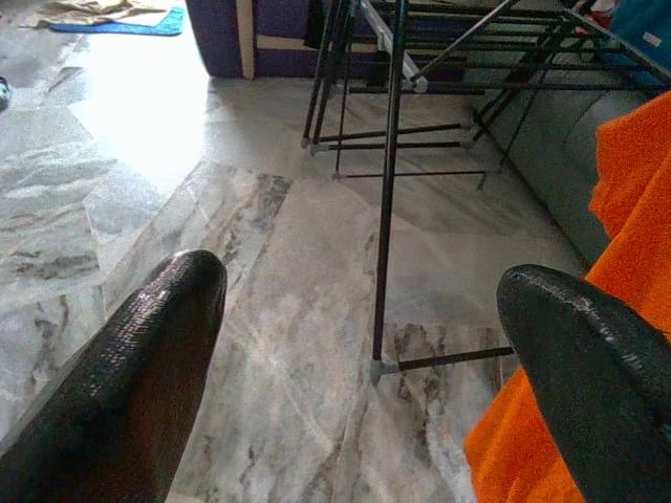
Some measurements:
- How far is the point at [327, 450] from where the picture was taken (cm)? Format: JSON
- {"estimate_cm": 77.8}
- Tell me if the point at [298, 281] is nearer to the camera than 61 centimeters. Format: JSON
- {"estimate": false}
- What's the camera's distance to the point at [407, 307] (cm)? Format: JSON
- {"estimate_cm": 101.3}
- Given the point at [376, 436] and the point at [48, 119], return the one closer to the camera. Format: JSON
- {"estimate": "point at [376, 436]"}
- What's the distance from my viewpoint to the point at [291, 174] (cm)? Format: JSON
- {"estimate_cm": 131.3}
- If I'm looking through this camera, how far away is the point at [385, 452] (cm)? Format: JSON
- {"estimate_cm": 78.6}
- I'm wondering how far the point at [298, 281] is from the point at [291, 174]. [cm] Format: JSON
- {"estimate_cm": 42.0}
